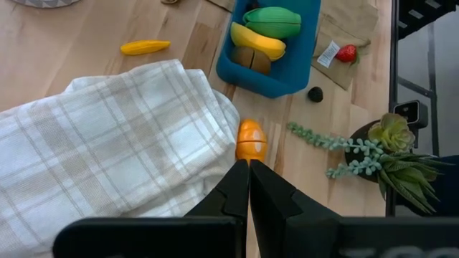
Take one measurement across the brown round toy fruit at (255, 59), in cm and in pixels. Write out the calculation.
Actual size ~ 5.6 cm
Edges: (233, 51), (270, 66)
Size in pixels = sqrt((270 - 233)**2 + (66 - 51)**2) = 40 px
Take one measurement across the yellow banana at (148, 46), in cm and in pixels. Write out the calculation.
Actual size ~ 6.4 cm
Edges: (121, 50), (170, 43)
Size in pixels = sqrt((170 - 121)**2 + (50 - 43)**2) = 49 px
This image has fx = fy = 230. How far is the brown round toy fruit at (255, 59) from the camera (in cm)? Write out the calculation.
Distance from the camera = focal length * actual size / size in pixels = 230 * 5.6 / 40 = 32.2 cm
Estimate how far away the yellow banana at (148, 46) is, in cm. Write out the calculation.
Distance from the camera = focal length * actual size / size in pixels = 230 * 6.4 / 49 = 30.0 cm
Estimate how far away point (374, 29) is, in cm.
49.3
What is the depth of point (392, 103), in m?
0.461
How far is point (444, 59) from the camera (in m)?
2.069
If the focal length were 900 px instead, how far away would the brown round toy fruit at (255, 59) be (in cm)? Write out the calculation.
Distance from the camera = focal length * actual size / size in pixels = 900 * 5.6 / 40 = 126.0 cm
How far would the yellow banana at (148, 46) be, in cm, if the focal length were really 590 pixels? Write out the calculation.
Distance from the camera = focal length * actual size / size in pixels = 590 * 6.4 / 49 = 77.1 cm
